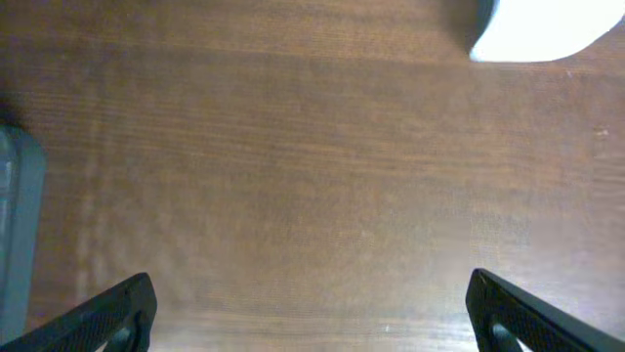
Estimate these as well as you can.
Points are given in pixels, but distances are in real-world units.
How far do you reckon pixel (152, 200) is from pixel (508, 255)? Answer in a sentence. The distance is about 13 in.
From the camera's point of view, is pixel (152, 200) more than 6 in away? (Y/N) Y
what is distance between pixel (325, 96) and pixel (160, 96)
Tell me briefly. Approximately 6 in.
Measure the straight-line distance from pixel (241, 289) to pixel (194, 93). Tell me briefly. Around 7 in.
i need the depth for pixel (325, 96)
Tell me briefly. 11 in, roughly.
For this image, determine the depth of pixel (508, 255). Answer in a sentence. That's 11 in.
